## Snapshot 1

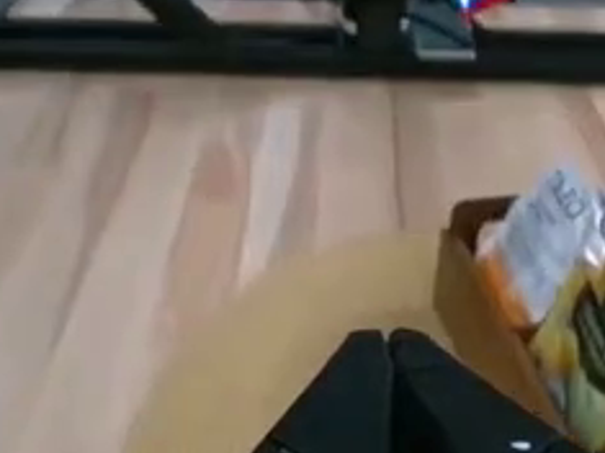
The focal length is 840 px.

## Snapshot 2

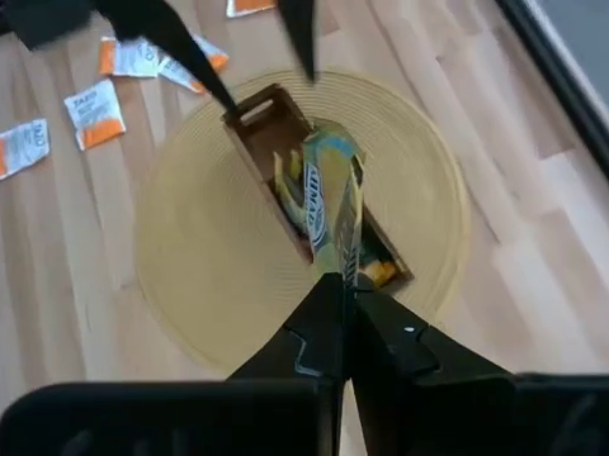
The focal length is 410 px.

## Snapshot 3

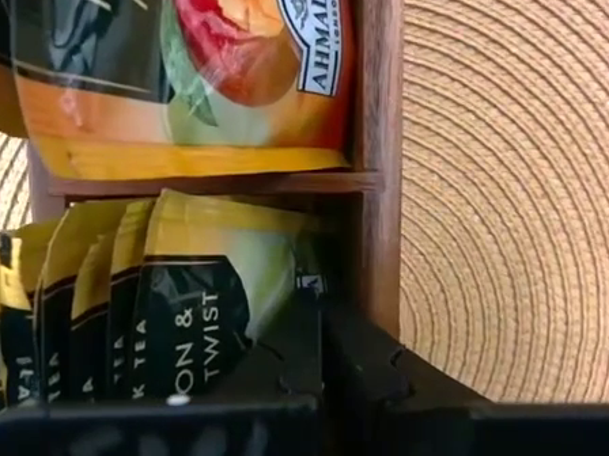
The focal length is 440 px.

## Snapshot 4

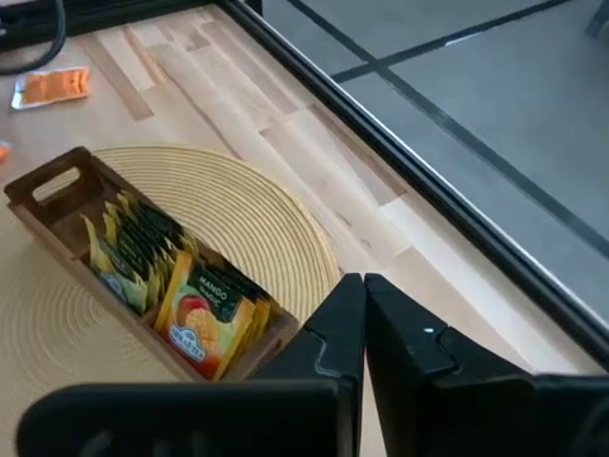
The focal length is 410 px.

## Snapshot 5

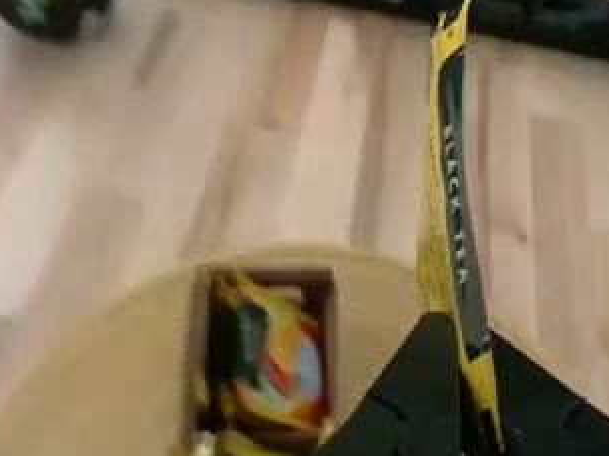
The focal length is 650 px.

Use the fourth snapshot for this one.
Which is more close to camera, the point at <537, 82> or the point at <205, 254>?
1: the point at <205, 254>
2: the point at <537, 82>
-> 1
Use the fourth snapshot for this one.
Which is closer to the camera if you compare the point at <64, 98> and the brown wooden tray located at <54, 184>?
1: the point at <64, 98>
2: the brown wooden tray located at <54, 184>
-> 2
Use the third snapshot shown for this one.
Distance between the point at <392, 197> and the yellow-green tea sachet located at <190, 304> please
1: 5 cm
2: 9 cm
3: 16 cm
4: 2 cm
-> 1
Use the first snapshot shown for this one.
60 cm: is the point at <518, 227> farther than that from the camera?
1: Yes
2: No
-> 2
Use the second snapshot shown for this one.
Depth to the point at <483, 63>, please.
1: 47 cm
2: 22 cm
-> 1
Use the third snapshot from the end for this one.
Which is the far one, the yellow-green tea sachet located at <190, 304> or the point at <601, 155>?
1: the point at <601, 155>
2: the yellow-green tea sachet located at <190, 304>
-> 1
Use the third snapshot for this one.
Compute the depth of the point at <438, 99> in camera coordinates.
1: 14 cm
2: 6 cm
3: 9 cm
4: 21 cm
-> 1
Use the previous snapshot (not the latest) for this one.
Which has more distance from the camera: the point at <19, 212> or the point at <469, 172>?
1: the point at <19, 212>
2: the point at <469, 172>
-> 2
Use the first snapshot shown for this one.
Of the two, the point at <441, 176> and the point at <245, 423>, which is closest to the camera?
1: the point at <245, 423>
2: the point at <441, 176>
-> 1
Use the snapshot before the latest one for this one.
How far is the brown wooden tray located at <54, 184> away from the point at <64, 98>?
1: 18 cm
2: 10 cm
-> 1
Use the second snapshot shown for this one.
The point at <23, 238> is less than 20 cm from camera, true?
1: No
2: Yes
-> 1
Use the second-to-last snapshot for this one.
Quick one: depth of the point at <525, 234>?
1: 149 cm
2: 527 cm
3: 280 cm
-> 1
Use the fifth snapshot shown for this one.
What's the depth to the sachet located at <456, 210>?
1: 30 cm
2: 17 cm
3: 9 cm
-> 3
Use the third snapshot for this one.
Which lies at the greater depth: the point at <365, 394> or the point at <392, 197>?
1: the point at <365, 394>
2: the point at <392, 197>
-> 2
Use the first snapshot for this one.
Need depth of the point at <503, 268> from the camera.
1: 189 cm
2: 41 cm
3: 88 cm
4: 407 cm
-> 2
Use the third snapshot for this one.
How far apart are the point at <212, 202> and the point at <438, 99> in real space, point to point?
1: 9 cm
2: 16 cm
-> 1
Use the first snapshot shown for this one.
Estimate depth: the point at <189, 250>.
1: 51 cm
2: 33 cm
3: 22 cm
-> 1
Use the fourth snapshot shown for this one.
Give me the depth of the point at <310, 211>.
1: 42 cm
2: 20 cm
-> 1
